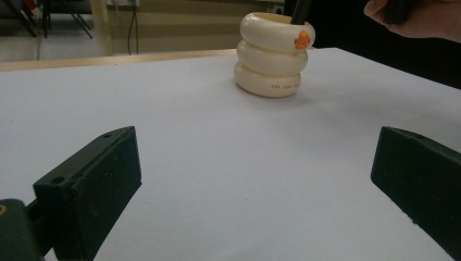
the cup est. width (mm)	98
